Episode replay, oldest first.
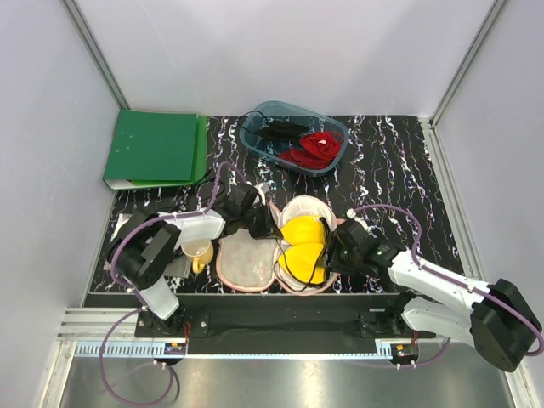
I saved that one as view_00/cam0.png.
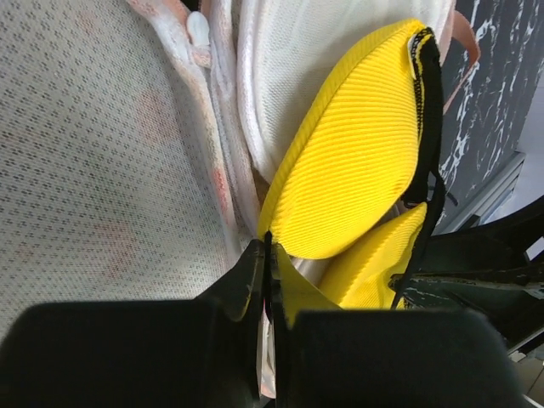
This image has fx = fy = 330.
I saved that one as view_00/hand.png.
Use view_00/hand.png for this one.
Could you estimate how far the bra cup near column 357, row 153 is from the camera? 159mm
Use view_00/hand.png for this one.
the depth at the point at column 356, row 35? 161mm
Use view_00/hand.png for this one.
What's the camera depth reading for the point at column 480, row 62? 307mm
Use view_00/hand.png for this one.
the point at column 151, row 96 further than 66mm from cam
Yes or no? yes
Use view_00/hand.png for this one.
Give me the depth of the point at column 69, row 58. 92mm
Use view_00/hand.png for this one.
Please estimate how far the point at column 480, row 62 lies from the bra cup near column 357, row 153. 240mm
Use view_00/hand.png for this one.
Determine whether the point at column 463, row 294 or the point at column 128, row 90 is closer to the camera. the point at column 128, row 90
